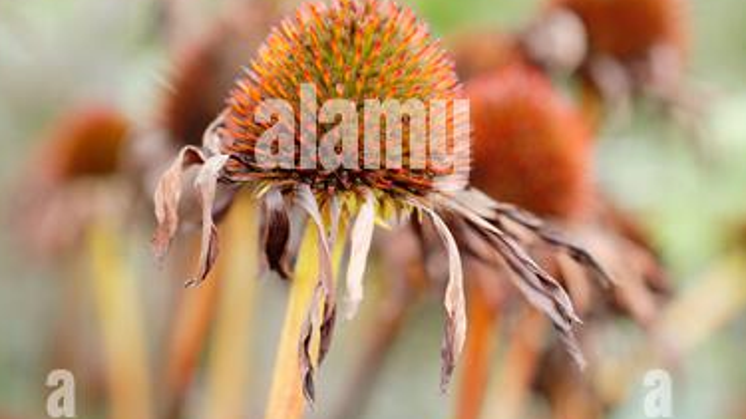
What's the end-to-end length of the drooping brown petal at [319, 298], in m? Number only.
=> 0.029
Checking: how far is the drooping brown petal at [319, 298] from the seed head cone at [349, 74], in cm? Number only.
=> 3.5
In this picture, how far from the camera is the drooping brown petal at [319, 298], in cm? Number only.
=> 26.6
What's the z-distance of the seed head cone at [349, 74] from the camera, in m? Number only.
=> 0.282
